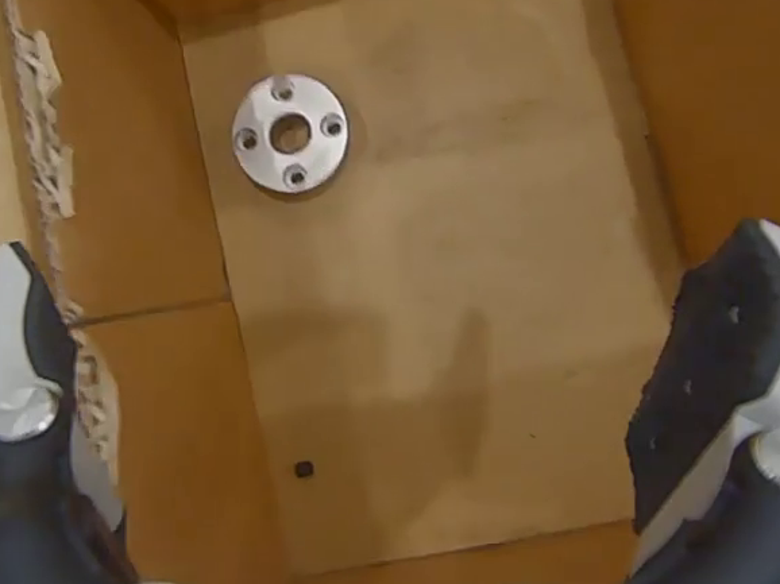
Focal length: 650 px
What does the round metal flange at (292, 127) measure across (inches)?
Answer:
Looks like 2.3 inches.
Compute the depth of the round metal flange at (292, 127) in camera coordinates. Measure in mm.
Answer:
The depth is 327 millimetres.
